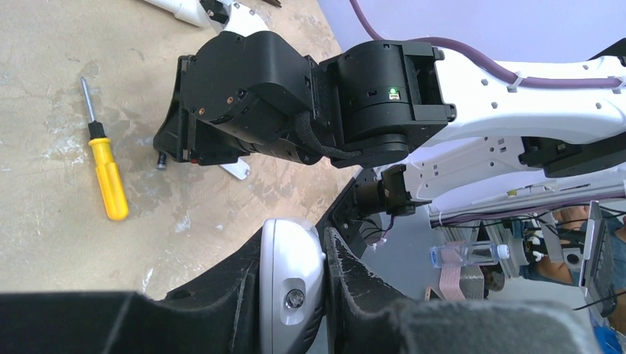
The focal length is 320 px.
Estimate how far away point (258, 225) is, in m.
0.45
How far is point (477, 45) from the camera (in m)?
0.67
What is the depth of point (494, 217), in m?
0.80
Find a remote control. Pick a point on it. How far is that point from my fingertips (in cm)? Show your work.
Where the fingertips would meet: at (300, 231), depth ≈ 14.8 cm
Remote control: at (290, 284), depth ≈ 8.9 cm
Ahead = object depth - fingertip depth = 8.9 - 14.8 = -5.9 cm
Right of the fingertips ≈ 0.0 cm
Down from the fingertips ≈ 0.5 cm
Distance = sqrt(ahead^2 + right^2 + down^2) = sqrt((-5.9)^2 + 0.0^2 + 0.5^2) = 5.9 cm
